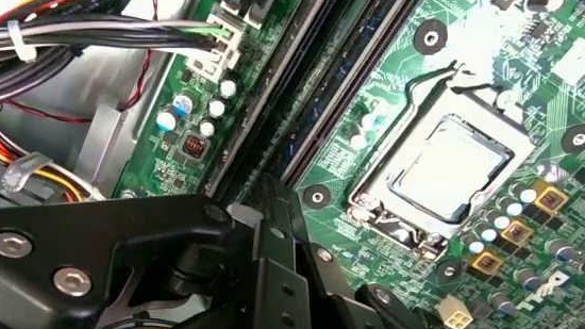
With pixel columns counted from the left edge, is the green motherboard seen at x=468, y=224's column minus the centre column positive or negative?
positive
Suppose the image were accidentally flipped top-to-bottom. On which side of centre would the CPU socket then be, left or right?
right
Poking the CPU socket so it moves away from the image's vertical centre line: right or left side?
left
